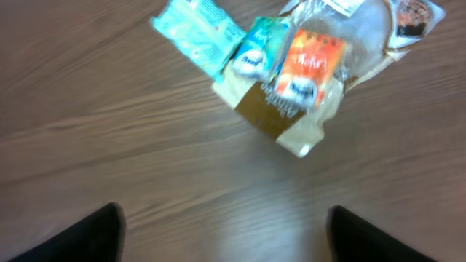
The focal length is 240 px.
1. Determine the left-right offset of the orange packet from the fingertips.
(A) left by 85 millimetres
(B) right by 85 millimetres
(B) right by 85 millimetres
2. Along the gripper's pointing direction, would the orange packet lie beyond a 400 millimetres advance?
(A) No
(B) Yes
(A) No
